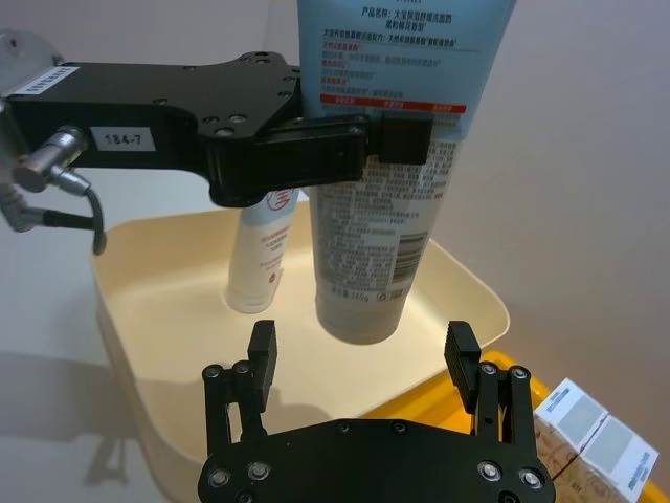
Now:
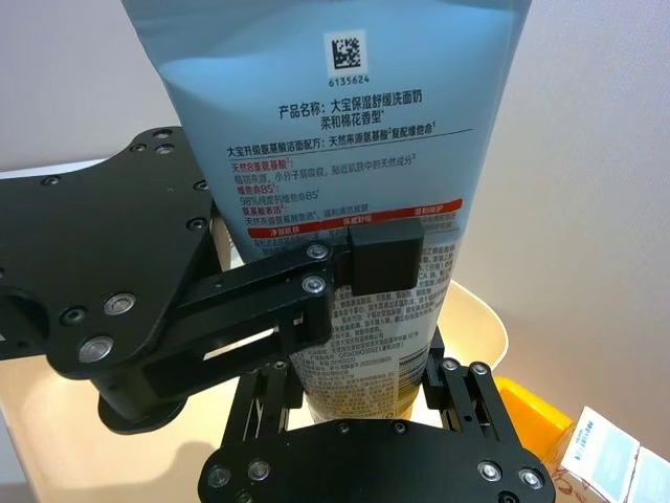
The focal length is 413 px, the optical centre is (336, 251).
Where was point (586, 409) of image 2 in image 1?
[566, 380]
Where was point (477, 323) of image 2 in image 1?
[486, 309]
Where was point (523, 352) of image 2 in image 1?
[524, 340]
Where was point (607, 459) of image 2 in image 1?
[575, 416]
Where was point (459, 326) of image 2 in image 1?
[469, 311]
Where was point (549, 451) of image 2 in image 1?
hidden
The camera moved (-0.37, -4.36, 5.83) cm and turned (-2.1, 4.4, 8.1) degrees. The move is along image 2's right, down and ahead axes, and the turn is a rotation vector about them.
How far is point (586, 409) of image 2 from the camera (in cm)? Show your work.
In image 1: (566, 380)
Lens distortion: small
Corrected for the turn = (566, 380) rotated by (2.1, -4.4, -8.1) degrees = (538, 329)
Parallax in y = 329 - 409 = -80 px
Pixels from centre = 329 - 251 = 78 px
Depth = (focal length * move down - pixels from centre * move ahead) / parallax = (413 * (-4.36) - 78 * 5.83) / (-80) = (-1800.68 - 454.74) / (-80) = -2255.42 / (-80) = 28.2 cm
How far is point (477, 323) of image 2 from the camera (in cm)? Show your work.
In image 1: (486, 309)
Lens distortion: small
Corrected for the turn = (486, 309) rotated by (2.1, -4.4, -8.1) degrees = (456, 274)
Parallax in y = 274 - 323 = -49 px
Pixels from centre = 274 - 251 = 23 px
Depth = (focal length * move down - pixels from centre * move ahead) / parallax = (413 * (-4.36) - 23 * 5.83) / (-49) = (-1800.68 - 134.09) / (-49) = -1934.77 / (-49) = 39.5 cm
